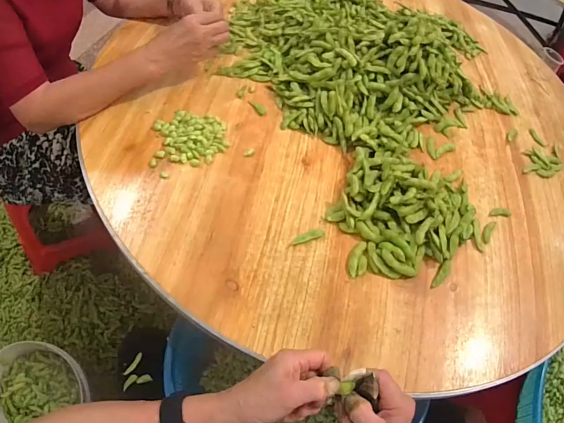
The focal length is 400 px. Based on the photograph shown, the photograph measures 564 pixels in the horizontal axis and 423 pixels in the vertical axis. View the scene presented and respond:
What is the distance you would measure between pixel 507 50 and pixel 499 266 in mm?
666

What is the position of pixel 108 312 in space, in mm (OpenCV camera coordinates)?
(-488, 296, 1051)

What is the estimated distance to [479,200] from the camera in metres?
0.600

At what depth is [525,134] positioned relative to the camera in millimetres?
708

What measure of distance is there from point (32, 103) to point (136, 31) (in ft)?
1.054

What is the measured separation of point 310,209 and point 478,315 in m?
0.282

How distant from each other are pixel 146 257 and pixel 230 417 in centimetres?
24.1

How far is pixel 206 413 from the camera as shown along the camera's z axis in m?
0.342

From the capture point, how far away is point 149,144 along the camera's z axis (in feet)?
1.941

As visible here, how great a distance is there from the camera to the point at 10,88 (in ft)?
1.826

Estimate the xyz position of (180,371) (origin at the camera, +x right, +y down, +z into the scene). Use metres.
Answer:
(-0.144, 0.241, 0.555)

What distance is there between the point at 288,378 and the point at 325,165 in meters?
0.340

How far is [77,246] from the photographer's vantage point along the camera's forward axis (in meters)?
1.209

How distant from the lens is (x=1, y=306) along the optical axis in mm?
1070

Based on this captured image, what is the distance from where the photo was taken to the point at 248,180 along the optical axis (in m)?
0.570

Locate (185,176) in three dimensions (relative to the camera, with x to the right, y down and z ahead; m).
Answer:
(-0.139, -0.051, 0.566)

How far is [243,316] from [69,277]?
893mm

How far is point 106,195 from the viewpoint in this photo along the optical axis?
1.749 feet
